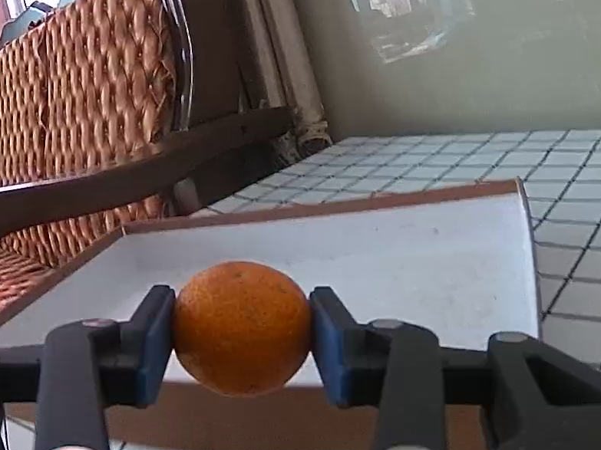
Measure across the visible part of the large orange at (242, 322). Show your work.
Physical size ≈ 3.0 cm
Opposite edges: (242, 262), (242, 395)
Size in the image = 395 - 262 = 133 px
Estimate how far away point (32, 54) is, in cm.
123.1
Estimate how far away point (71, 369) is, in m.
0.078
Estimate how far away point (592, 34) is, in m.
0.546
